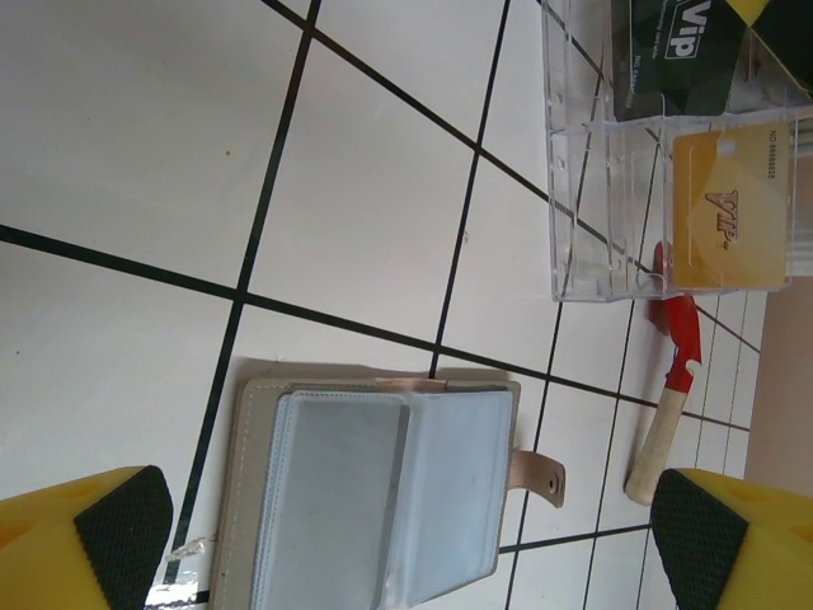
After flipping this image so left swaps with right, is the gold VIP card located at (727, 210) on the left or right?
Left
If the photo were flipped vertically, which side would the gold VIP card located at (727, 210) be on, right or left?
Right
